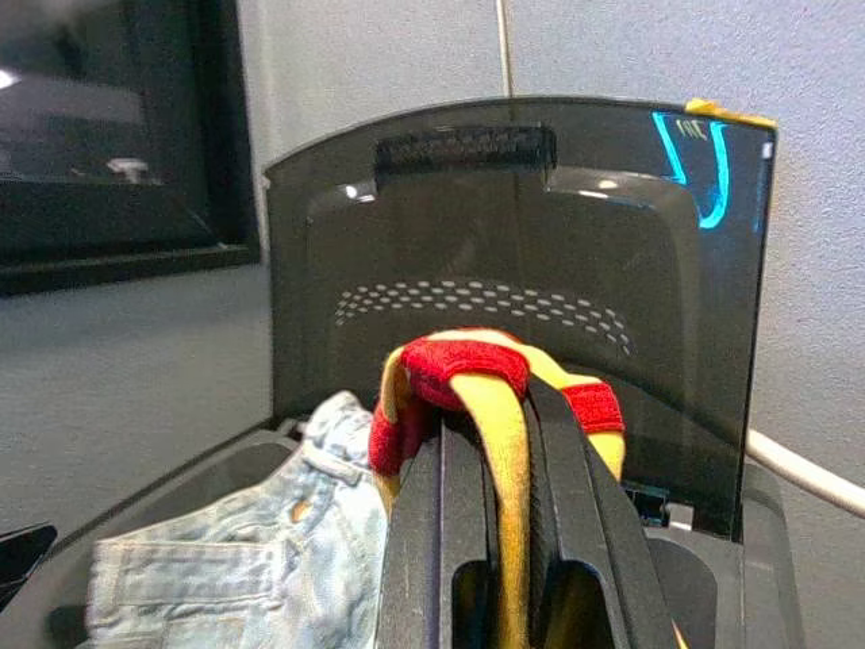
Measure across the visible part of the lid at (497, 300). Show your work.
Real size: about 41.2 cm
Endpoints: (272, 278), (755, 326)
Size in pixels = sqrt((755 - 272)^2 + (326 - 278)^2) = 485 px
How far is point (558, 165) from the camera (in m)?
0.389
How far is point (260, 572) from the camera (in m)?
0.403
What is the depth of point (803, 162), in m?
0.448
